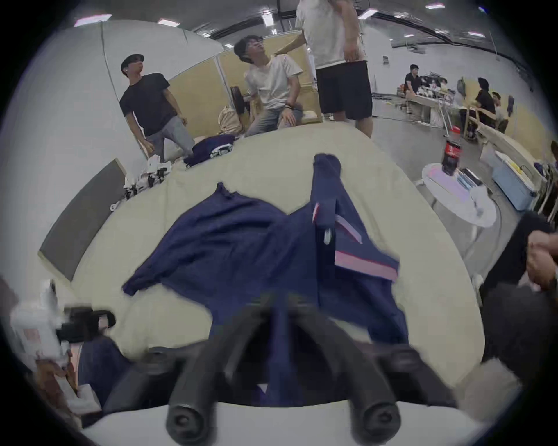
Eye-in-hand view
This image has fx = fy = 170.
- Tell me how far into the scene the point at <223, 103> sits, measured from the camera. I need it in cm. Reply in plain English.
- From where the picture was taken, the point at <223, 103> is about 159.4 cm away.
- Looking at this photo, what's the depth of the point at <344, 110>? I need it in cm. Reply in plain English.
- Relative to the camera, the point at <344, 110> sits at a depth of 89.7 cm.
- For the point at <353, 322> and the point at <168, 122>, which is farther from the camera? Reply in plain English.
- Ranking the point at <353, 322> and the point at <168, 122> by depth, the farther comes out as the point at <168, 122>.
- What is the distance between the camera and the point at <159, 163>? I need it in cm. Reply in plain English.
- The point at <159, 163> is at a depth of 91.1 cm.
- Can you tell me which is farther away, the point at <239, 127> or the point at <183, 319>? Reply in plain English.
- Between the point at <183, 319> and the point at <239, 127>, the one that lies farther from the camera is the point at <239, 127>.
- I'm wondering how far the point at <183, 319> is from the point at <353, 322>. I need it in cm. Reply in plain English.
- In the real scene, the point at <353, 322> and the point at <183, 319> are separated by 29.1 cm, point to point.
- I'd like to know the distance between the point at <159, 163> and the point at <223, 103>. I need it in cm. Reply in plain English.
- Between the point at <159, 163> and the point at <223, 103>, the distance is 125.4 cm.
